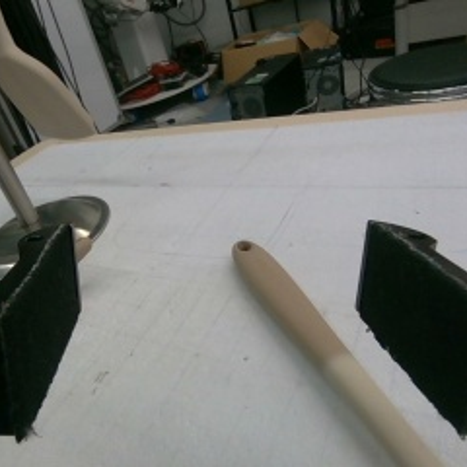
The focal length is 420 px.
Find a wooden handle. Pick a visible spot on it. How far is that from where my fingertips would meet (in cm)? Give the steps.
Where the fingertips would meet: at (208, 257), depth ≈ 11.2 cm
Wooden handle: at (267, 279), depth ≈ 24.2 cm
Forward = object depth - fingertip depth = 24.2 - 11.2 = 13.0 cm
Right of the fingertips ≈ 4.4 cm
Down from the fingertips ≈ 2.0 cm
Distance = √(forward² + right² + down²) = √(13.0² + 4.4² + 2.0²) = 13.9 cm
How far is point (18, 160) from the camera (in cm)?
66.2
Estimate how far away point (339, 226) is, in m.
0.29
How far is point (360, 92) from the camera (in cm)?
211.1
